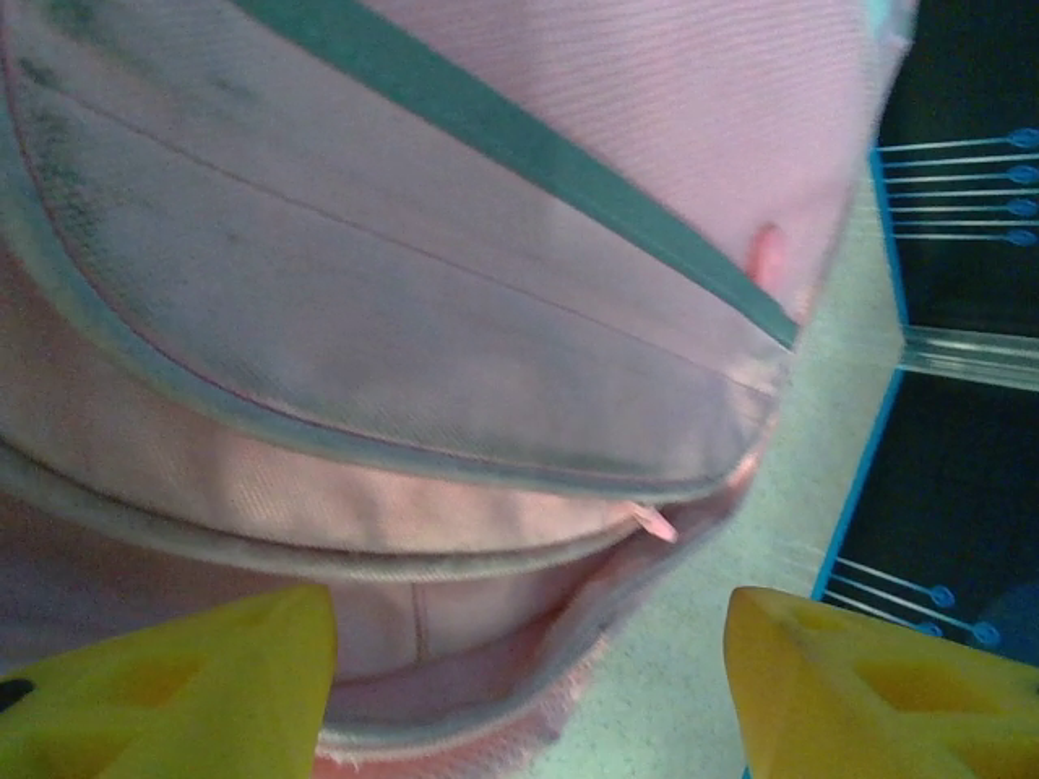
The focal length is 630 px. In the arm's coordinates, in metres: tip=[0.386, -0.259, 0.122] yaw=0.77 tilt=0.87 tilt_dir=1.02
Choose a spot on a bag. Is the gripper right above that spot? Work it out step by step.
Bag: at (406, 304)
Going straight down, the gripper lands at: (369, 531)
Gap right in the image ≈ 0.004 m
Gap up in the image ≈ 0.043 m
Image right, in the arm's axes = (cos(yaw), sin(yaw)) = (cos(0.77), sin(0.77)) = (0.718, 0.696)
Image up, in the arm's axes = (-sin(yaw), cos(yaw)) = (-0.696, 0.718)
Move = gap right × image right + gap up × image up = 0.004 × (0.718, 0.696) + 0.043 × (-0.696, 0.718) = (-0.027, 0.034) m
Goal = tip + move = (0.386, -0.259) + (-0.027, 0.034) = (0.359, -0.225) m
Length of the move = √((-0.027)² + 0.034²) = 0.043 m
Lined up (within 0.02 m)? 0.043 ≥ 0.02, so no
